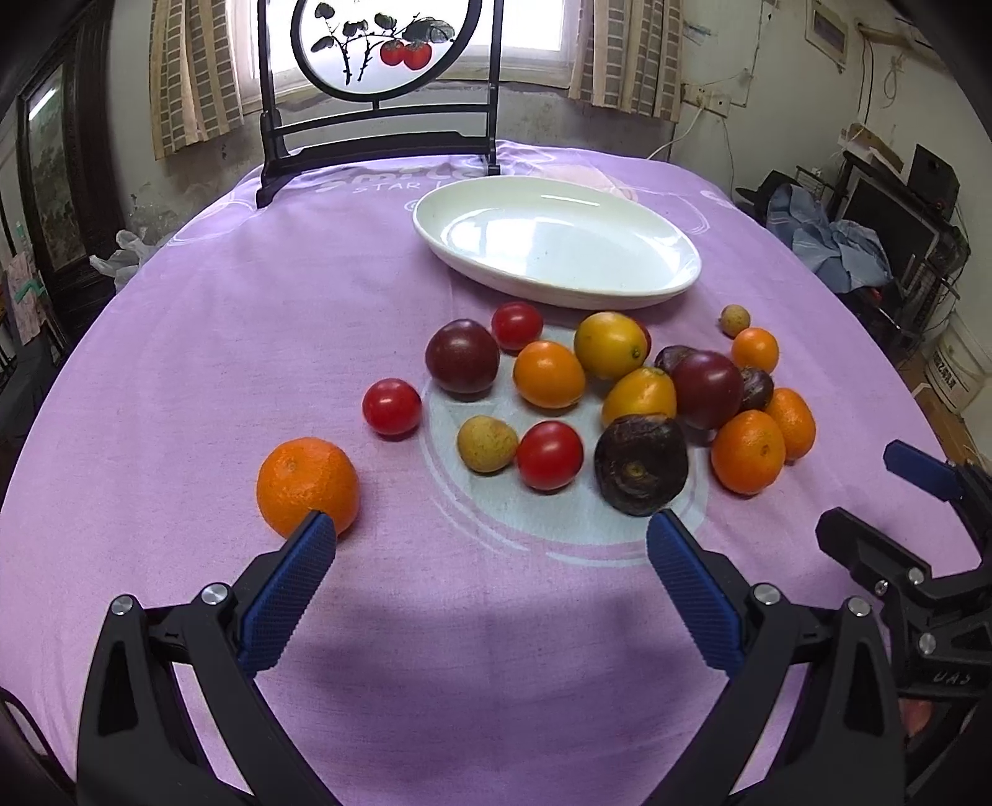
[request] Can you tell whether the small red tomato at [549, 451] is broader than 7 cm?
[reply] No
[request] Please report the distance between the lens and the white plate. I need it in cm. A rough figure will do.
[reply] It's about 32 cm away.
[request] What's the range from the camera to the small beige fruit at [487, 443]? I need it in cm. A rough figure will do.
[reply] It's roughly 16 cm from the lens.
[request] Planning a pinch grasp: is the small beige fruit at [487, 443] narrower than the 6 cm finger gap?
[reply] Yes
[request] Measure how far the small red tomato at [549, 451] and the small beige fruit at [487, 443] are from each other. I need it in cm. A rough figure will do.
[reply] About 3 cm, straight-line.
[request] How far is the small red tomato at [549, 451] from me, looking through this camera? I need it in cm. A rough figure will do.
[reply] About 16 cm from the camera.
